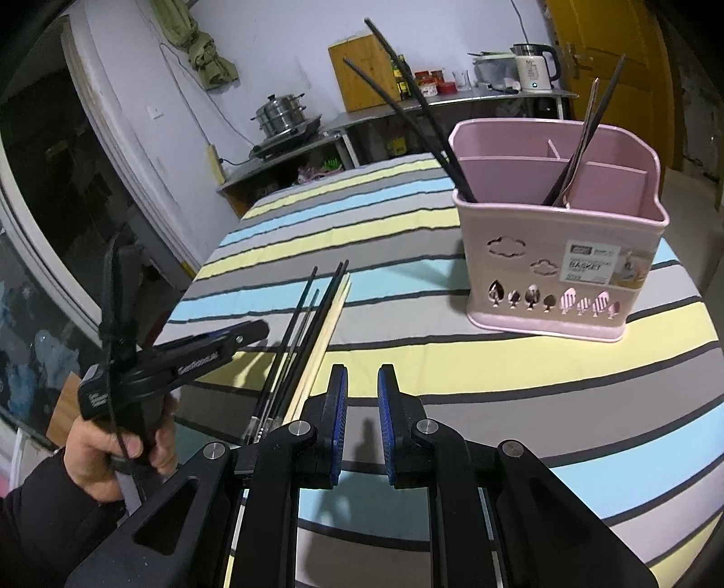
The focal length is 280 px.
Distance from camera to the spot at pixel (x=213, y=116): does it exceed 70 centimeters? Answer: yes
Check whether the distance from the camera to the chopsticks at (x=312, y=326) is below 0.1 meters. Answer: no
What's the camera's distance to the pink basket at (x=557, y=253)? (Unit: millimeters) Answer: 135 millimeters
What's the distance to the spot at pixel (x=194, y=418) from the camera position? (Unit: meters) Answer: 0.247 meters
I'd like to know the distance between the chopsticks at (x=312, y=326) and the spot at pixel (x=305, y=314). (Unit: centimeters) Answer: 2.5 centimeters
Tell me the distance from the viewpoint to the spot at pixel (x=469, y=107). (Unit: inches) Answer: 44.4 inches
